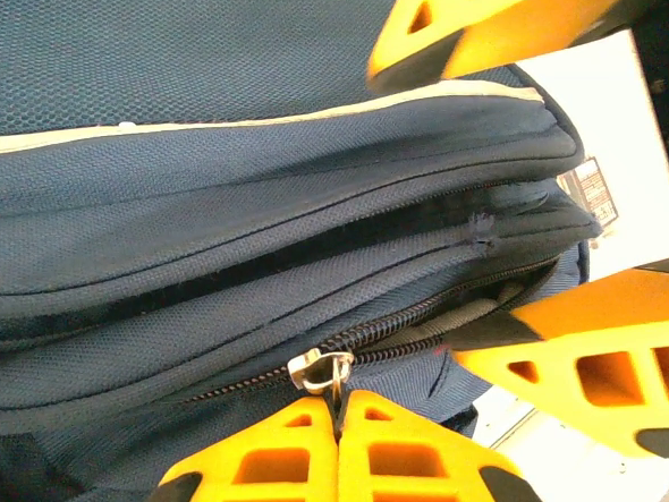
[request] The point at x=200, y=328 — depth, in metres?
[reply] 0.091
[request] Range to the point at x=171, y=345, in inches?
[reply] 3.5
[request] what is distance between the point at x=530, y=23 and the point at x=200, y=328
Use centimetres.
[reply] 9.3
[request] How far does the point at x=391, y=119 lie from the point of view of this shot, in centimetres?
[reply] 12.7
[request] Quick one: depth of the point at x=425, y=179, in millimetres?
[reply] 118
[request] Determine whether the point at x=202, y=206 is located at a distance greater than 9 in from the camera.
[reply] No
